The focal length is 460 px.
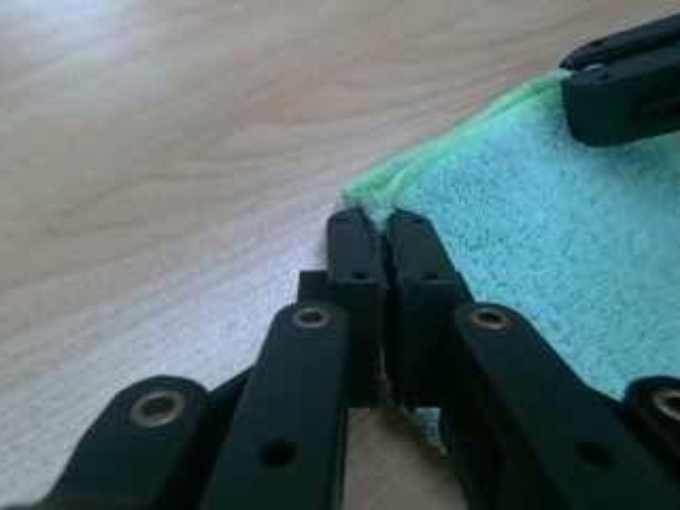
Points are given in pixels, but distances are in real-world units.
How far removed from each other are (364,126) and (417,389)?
0.088m

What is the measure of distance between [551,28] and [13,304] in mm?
204

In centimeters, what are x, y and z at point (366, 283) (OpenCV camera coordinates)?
(0.5, 0.5, 8.0)

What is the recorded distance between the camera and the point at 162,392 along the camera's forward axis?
6.3cm

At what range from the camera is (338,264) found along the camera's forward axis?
8.6 cm

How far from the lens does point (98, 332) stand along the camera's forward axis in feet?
0.334

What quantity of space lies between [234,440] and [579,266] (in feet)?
0.331

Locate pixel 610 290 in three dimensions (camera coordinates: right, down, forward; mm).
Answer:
(69, 9, 116)

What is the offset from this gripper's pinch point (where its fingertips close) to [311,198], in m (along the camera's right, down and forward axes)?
(-0.019, -0.018, 0.016)

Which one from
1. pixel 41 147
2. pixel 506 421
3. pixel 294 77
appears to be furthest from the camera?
pixel 294 77

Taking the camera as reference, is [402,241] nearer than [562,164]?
Yes

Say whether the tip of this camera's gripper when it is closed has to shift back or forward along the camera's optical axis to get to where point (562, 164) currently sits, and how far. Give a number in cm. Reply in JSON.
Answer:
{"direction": "forward", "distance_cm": 2.5}

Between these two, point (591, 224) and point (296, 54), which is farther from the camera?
point (296, 54)

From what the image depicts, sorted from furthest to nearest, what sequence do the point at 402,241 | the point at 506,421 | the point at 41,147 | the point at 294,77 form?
the point at 294,77 > the point at 41,147 > the point at 402,241 > the point at 506,421

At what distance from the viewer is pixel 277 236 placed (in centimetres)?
12.0

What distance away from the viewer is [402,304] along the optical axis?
3.14 inches

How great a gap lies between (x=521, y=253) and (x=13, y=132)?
0.133 meters

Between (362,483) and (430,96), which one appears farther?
(430,96)

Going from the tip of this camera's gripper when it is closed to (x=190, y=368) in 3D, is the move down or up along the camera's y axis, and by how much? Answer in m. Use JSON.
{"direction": "down", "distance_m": 0.023}

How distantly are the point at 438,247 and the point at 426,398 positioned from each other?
0.028m

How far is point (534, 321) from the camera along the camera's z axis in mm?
106

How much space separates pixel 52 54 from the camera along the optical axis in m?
0.130

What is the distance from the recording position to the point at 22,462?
0.292 ft

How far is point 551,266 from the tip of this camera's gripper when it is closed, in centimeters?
4.3

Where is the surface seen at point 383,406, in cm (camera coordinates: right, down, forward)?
(1.0, 3.4, 10.4)

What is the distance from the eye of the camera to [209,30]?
146mm
